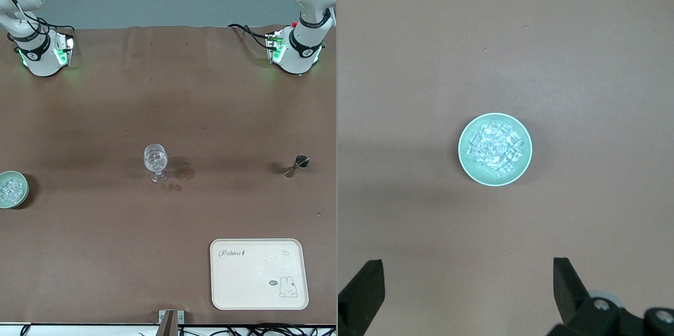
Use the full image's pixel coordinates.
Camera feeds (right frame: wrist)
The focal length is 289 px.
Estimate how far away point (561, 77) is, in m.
0.556
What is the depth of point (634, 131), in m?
0.570
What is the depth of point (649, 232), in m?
0.602
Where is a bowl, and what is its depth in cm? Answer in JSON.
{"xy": [466, 149], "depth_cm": 55.5}
